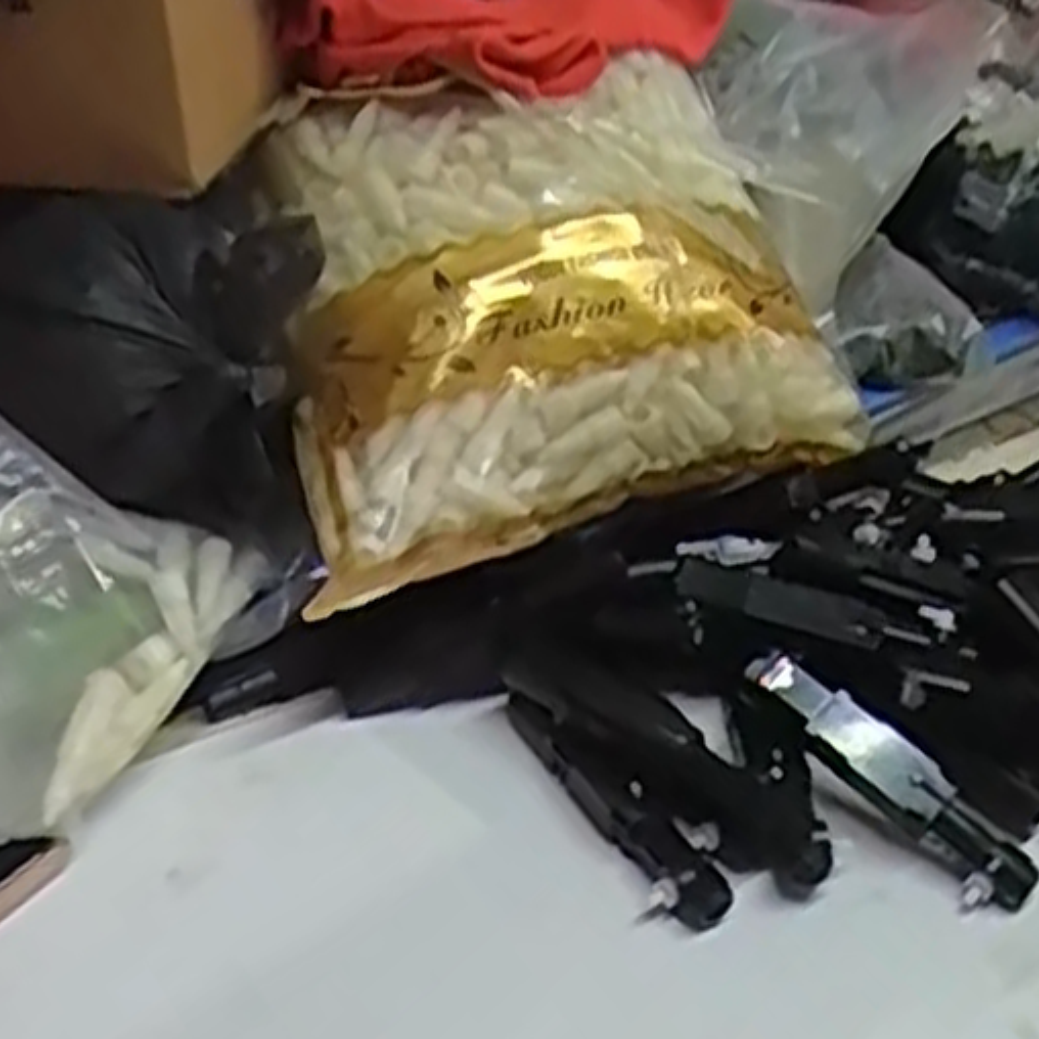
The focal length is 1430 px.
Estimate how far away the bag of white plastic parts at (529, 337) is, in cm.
56.9
